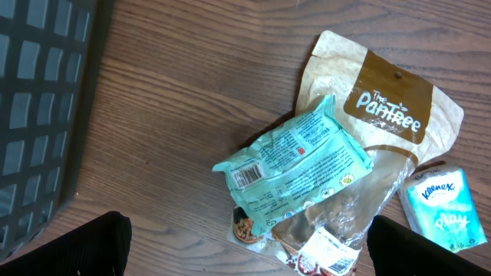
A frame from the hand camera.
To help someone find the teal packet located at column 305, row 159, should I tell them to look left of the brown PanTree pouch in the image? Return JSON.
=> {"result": "yes"}
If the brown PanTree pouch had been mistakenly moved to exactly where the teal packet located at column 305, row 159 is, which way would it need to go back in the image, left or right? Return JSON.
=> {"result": "right"}
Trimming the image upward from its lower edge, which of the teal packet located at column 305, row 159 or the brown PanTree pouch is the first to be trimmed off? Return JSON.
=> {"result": "the teal packet"}
